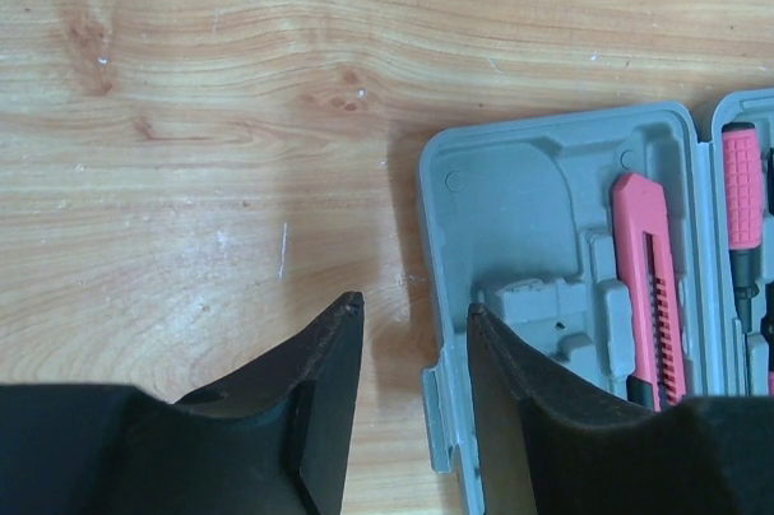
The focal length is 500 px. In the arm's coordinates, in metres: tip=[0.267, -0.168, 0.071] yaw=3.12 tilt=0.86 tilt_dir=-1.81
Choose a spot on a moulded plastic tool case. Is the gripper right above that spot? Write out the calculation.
Moulded plastic tool case: at (514, 193)
Where the gripper would land: (380, 286)
Error right in the picture ≈ 0.056 m
Error up in the picture ≈ 0.040 m
Picture right, in the arm's axes = (cos(yaw), sin(yaw)) = (cos(3.12), sin(3.12)) = (-1.000, 0.022)
Picture up, in the arm's axes = (-sin(yaw), cos(yaw)) = (-0.022, -1.000)
Move = error right * picture right + error up * picture up = 0.056 * (-1.000, 0.022) + 0.040 * (-0.022, -1.000) = (-0.057, -0.039) m
Target = tip + move = (0.267, -0.168) + (-0.057, -0.039) = (0.210, -0.207) m
Length of the move = sqrt((-0.057)^2 + (-0.039)^2) = 0.069 m
Lined up (within 0.02 m)? 0.069 >= 0.02, so no
